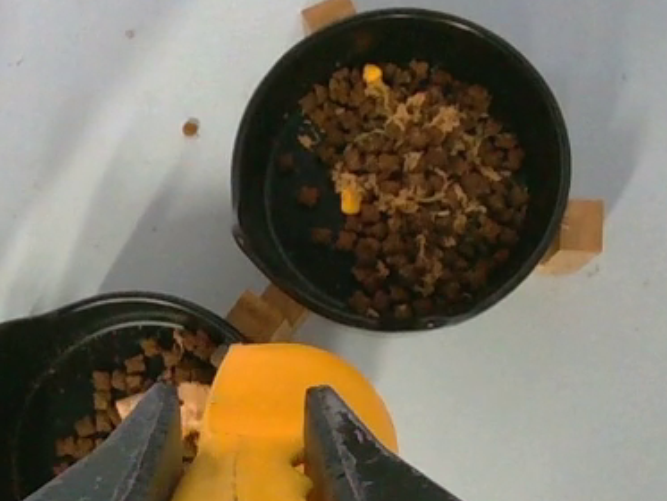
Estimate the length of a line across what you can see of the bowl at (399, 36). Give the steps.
Actual size ~ 12.5 cm
Edges: (231, 169), (569, 169)
Apparent size = 569 - 231 = 338 px
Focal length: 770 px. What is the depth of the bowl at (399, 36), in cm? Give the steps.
Depth = focal length * actual size / apparent size = 770 * 12.5 / 338 = 28.5 cm
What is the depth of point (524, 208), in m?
0.294
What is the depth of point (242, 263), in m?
0.346
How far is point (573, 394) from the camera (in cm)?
31.7
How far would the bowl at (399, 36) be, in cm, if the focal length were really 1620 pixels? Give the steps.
Depth = focal length * actual size / apparent size = 1620 * 12.5 / 338 = 59.9 cm
